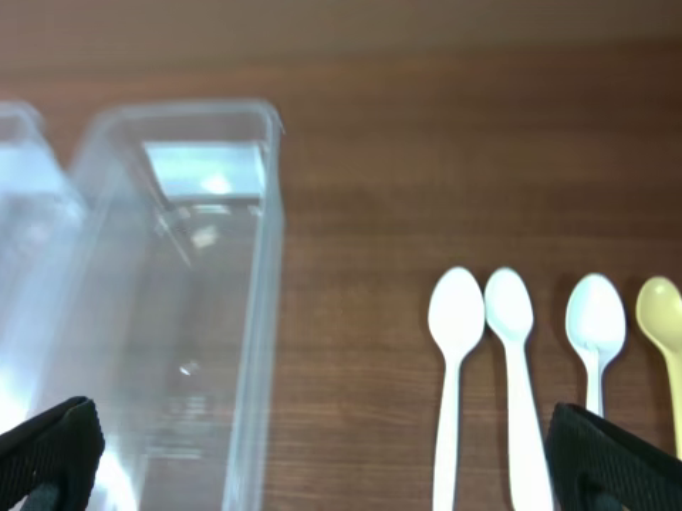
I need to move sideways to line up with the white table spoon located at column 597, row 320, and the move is 184 millimetres right.
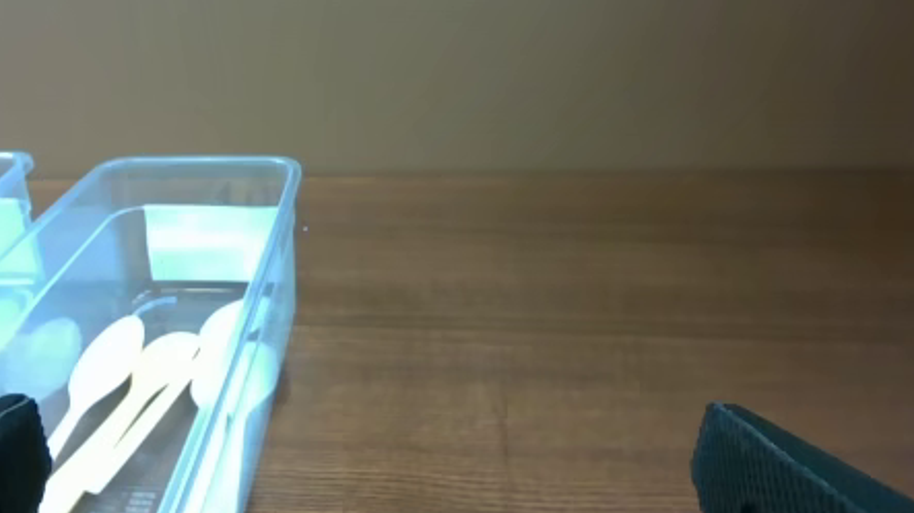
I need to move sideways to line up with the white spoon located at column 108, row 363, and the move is 155 millimetres left.
